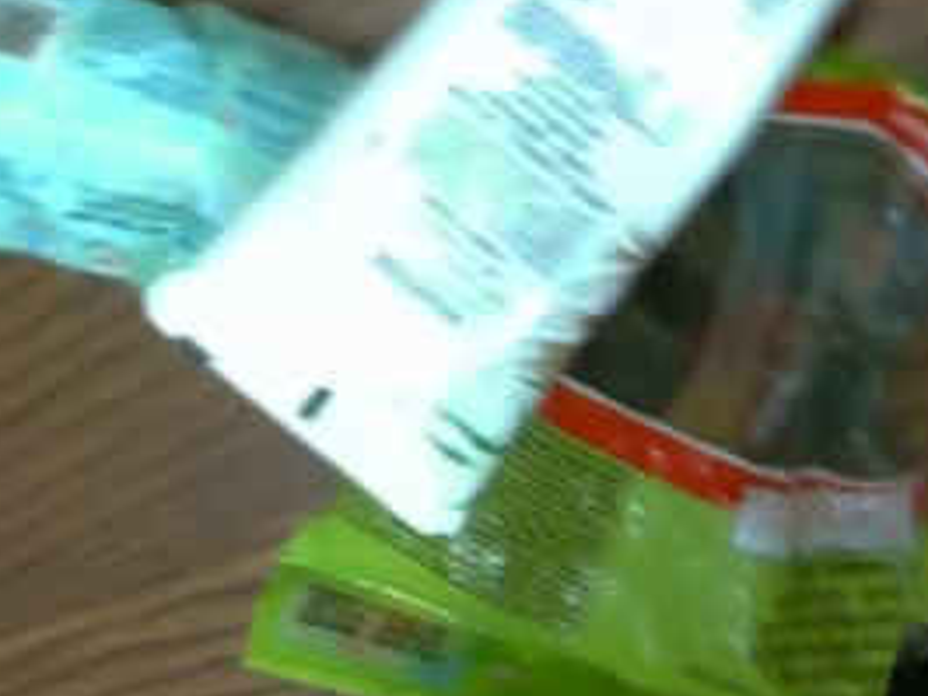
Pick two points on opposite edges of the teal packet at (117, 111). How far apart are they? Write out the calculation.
True size ~ 6.3 cm
Opposite edges: (58, 259), (161, 6)
Size in the image = sqrt((161 - 58)**2 + (259 - 6)**2) = 273 px
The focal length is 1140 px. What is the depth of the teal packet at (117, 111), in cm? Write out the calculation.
Depth = focal length * true size / size in the image = 1140 * 6.3 / 273 = 26.3 cm
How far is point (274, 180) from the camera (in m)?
0.222
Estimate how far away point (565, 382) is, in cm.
22.4
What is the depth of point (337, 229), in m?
0.215
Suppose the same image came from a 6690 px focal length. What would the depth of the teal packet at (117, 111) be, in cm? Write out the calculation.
Depth = focal length * true size / size in the image = 6690 * 6.3 / 273 = 154.4 cm
